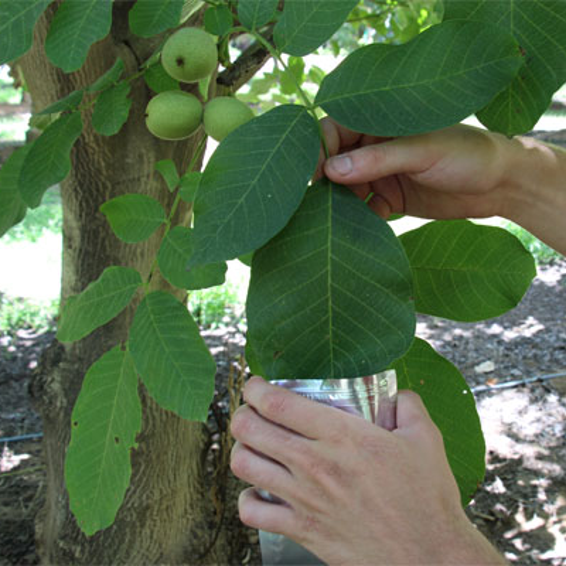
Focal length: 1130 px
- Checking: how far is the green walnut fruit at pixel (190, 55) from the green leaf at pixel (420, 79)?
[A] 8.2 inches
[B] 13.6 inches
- [A]
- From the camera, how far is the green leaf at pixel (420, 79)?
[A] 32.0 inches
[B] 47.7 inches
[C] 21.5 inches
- [A]
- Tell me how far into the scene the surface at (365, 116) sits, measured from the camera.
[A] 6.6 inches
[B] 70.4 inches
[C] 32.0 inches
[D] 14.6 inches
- [C]
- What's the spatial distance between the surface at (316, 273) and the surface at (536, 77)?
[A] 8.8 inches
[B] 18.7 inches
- [A]
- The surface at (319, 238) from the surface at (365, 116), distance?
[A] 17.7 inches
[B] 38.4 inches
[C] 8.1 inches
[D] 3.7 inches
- [D]
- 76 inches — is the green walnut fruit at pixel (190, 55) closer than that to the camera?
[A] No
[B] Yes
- [B]
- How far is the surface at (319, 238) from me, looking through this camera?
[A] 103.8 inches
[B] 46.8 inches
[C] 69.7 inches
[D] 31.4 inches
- [D]
